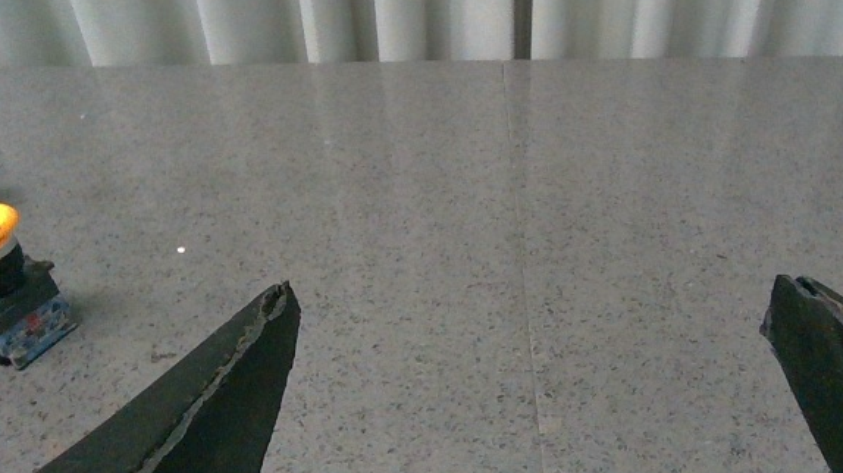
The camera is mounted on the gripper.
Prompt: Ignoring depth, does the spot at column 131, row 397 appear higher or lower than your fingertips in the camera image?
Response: Lower

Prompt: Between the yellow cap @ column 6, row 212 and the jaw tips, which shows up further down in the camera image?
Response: The jaw tips

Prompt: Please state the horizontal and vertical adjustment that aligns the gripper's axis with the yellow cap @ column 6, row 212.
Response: Left 231 mm / down 89 mm

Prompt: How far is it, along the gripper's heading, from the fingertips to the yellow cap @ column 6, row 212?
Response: Around 154 mm

